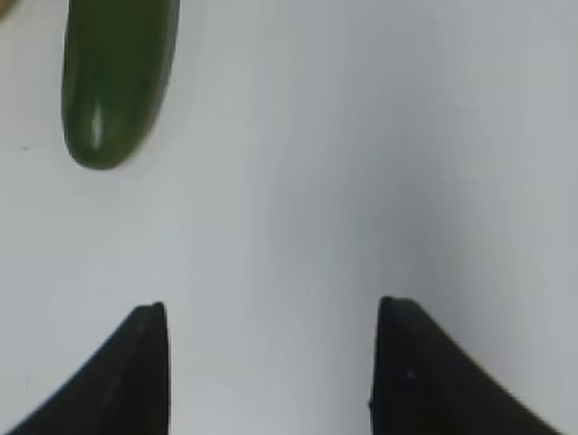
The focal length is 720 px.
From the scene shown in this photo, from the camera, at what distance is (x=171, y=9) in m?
0.354

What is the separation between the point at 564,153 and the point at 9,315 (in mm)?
273

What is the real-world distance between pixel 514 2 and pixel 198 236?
0.198m

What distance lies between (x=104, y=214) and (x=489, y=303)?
186 millimetres

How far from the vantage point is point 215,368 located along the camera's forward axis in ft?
1.075

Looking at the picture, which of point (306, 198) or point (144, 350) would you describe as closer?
point (144, 350)

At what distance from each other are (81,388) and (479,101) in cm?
30.0

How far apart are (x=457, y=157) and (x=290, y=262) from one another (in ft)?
0.313

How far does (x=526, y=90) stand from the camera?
0.354 m

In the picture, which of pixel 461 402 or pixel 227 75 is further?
pixel 227 75

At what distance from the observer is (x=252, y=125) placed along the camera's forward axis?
35.3 cm

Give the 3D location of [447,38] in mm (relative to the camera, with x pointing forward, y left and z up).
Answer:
(361, -79, 90)

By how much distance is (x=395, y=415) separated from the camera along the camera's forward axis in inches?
4.17

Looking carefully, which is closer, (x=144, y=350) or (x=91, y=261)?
(x=144, y=350)

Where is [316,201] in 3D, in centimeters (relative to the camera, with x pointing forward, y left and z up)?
(34.4, -1.3, 0.8)

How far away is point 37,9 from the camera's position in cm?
36.9

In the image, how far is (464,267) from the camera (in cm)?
33.6

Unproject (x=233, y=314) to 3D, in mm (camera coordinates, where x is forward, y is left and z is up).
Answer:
(333, 26, -45)

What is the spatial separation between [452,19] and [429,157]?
7.4 cm

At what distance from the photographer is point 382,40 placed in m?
0.362

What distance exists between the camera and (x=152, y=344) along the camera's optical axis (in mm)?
102
